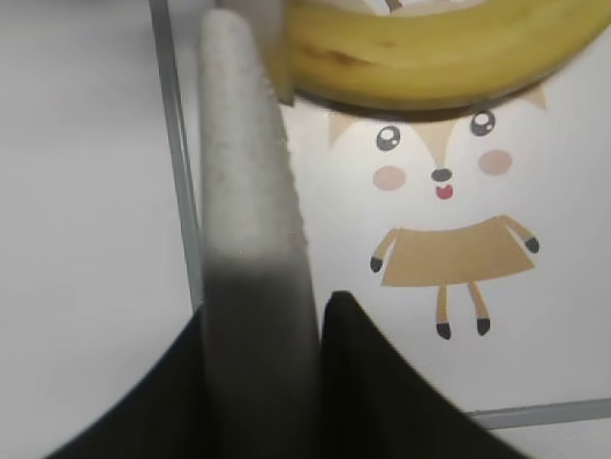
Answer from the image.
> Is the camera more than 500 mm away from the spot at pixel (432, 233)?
No
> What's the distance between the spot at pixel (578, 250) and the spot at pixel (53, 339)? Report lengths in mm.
I get 232 mm.
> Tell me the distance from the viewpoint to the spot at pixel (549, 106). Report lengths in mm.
The depth is 235 mm.
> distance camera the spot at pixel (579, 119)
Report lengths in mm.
The depth is 234 mm.
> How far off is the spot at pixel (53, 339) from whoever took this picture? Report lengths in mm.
About 259 mm from the camera.
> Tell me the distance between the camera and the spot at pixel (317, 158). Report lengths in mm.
The depth is 244 mm.
